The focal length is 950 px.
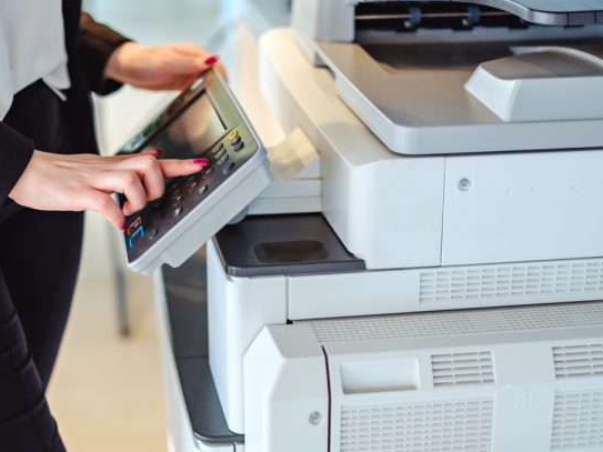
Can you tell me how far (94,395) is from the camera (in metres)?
2.01

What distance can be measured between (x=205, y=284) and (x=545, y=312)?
52cm

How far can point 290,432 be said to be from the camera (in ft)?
2.68

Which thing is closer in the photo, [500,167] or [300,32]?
[500,167]

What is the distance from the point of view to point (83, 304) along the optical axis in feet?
7.94

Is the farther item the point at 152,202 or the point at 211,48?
the point at 211,48

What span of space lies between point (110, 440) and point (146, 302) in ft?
2.05

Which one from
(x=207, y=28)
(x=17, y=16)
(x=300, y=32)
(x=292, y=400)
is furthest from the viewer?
(x=207, y=28)

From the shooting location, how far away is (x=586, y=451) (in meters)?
0.88

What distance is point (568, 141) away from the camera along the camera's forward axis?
851mm

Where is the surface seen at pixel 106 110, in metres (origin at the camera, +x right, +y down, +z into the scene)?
(-0.83, -0.49, 4.03)

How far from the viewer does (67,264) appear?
1.14 meters

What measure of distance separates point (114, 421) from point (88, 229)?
3.52ft

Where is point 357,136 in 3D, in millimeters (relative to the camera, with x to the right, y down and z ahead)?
(52, -85, 901)

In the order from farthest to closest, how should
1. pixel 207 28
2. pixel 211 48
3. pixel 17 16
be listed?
1. pixel 207 28
2. pixel 211 48
3. pixel 17 16

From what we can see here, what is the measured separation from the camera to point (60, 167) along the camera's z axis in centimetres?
81

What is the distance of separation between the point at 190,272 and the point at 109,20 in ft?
14.5

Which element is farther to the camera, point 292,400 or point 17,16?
point 17,16

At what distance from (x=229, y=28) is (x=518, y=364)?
2569mm

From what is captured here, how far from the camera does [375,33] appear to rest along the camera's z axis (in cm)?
120

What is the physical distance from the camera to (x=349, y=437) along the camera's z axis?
2.72ft

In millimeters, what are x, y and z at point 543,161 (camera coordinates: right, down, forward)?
(214, -57, 852)

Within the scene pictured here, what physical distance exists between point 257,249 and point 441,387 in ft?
0.68
